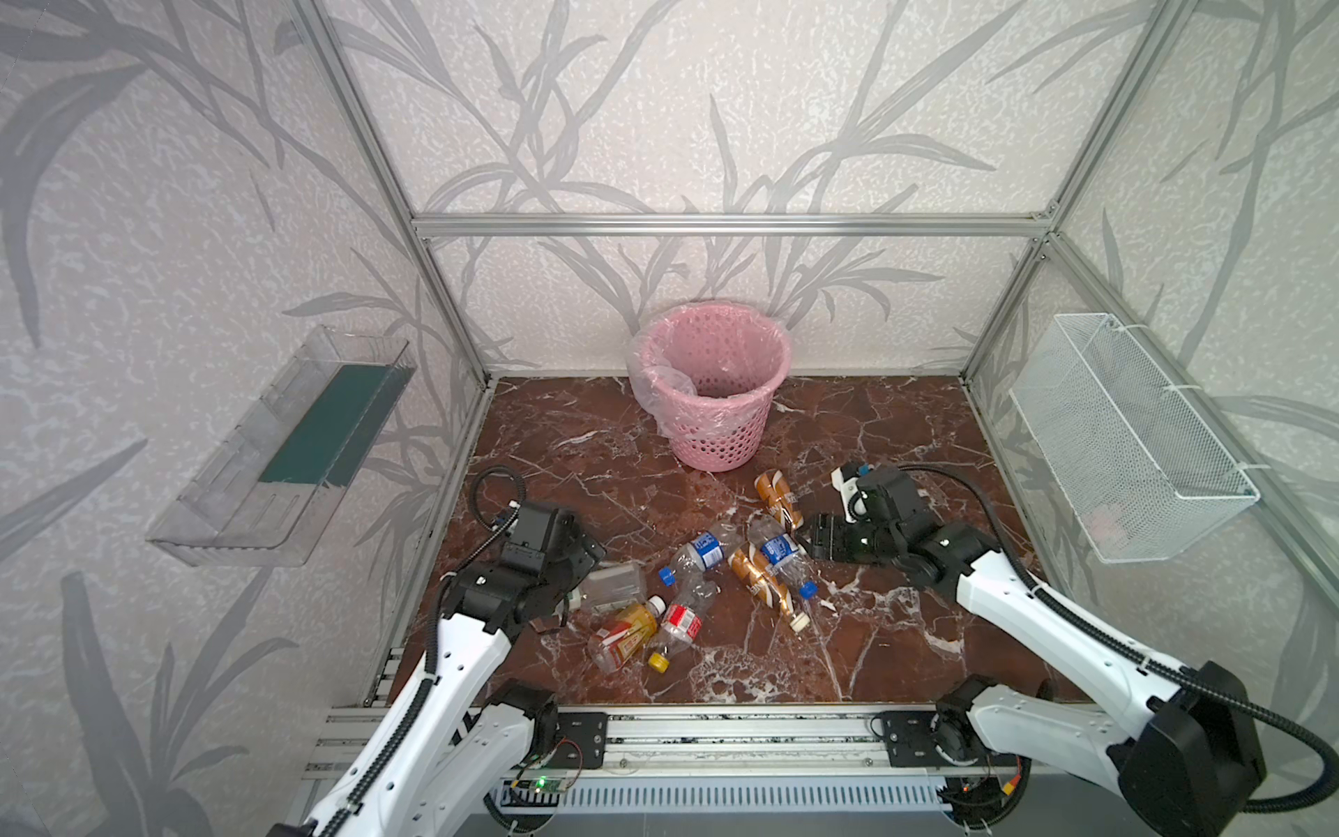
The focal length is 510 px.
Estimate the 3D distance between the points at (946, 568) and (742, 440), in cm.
47.8
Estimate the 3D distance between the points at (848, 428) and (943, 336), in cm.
33.4
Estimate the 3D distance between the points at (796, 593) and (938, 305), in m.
0.712
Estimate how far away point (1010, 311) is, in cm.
110.8
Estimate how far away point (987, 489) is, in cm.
104.4
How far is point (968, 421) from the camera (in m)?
1.159
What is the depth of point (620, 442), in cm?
111.3
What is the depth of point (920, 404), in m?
1.190
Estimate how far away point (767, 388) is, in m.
0.866
